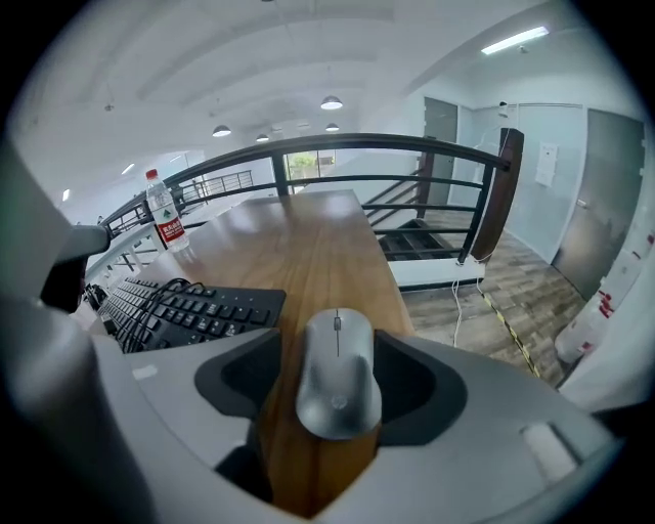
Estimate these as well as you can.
(1) How far away from the viewer does point (299, 251) sit? A rough figure will do.
Solution: 280 mm
(2) Of point (249, 336) and point (380, 215), which is a longer way from the camera?
Solution: point (380, 215)
(3) how far point (379, 326) from point (299, 251)
A rough figure will do.
Solution: 190 mm
